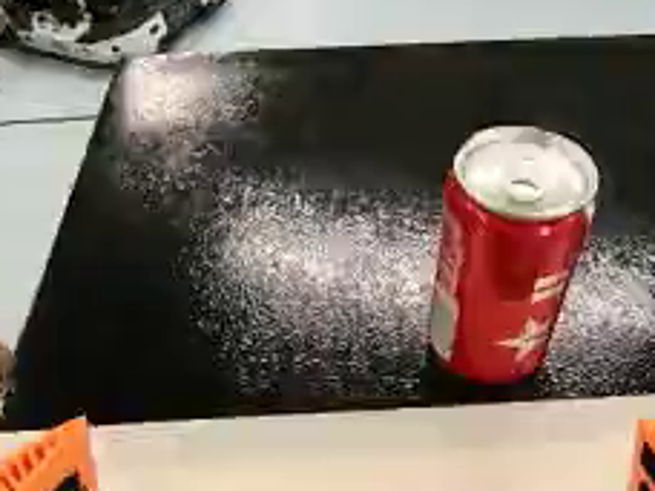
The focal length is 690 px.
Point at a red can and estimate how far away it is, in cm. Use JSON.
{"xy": [501, 285], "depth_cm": 26.6}
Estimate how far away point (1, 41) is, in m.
2.235
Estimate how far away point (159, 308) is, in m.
0.361
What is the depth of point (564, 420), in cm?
30.3
